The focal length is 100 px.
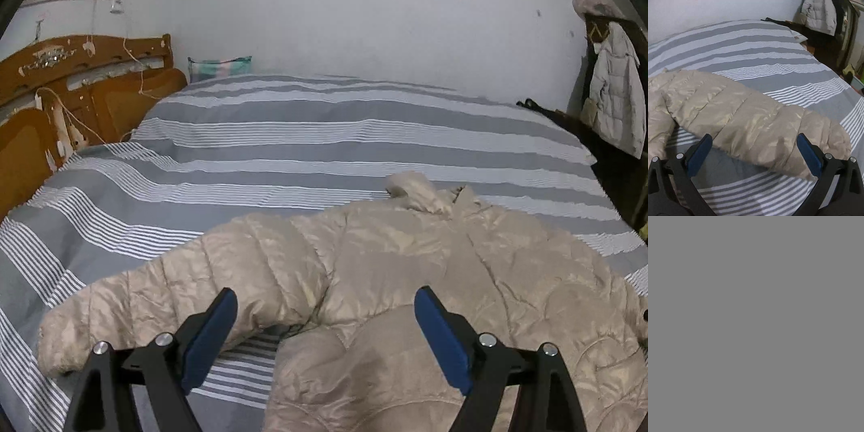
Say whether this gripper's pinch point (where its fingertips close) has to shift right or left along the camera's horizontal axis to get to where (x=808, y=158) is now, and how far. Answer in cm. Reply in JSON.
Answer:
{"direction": "right", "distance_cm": 5.1}

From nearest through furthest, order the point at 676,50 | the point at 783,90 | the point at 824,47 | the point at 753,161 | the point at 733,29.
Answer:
the point at 753,161 → the point at 783,90 → the point at 676,50 → the point at 733,29 → the point at 824,47

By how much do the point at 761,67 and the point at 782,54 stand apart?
235mm

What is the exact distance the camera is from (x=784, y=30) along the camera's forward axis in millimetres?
743

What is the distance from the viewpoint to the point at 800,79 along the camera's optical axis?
1.086 feet

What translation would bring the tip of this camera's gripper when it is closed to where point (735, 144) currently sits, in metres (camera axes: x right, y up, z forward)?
(-0.031, -0.027, 0.032)

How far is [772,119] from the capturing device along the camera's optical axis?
7.96 inches

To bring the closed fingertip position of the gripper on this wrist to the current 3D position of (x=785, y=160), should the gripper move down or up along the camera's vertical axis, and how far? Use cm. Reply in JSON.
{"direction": "down", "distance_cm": 5.0}

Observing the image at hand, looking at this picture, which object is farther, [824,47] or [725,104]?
[824,47]

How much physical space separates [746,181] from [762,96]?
0.191 meters

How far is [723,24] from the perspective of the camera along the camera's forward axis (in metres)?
0.627

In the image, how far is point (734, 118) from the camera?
19.6 cm

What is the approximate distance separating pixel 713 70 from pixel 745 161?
0.352 meters

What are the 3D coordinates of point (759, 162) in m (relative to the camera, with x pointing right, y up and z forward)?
(0.005, -0.085, 0.143)

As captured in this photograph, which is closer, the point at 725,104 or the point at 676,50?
the point at 725,104

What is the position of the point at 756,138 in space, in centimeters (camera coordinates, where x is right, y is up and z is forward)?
(0.1, -5.3, 17.0)

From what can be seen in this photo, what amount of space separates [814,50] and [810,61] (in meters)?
1.293

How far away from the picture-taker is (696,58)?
472 millimetres

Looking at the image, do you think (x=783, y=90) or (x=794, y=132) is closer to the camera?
(x=794, y=132)

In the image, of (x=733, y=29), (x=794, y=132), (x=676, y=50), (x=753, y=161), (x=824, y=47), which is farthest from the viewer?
(x=824, y=47)

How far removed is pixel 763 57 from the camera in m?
0.459

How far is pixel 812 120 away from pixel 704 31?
3.046 feet

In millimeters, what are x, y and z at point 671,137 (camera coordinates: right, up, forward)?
(-186, -67, 163)

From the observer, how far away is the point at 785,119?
0.668 ft

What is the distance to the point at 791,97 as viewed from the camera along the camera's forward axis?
26.9 centimetres

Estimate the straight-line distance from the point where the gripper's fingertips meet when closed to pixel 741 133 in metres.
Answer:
0.051

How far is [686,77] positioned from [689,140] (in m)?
0.201
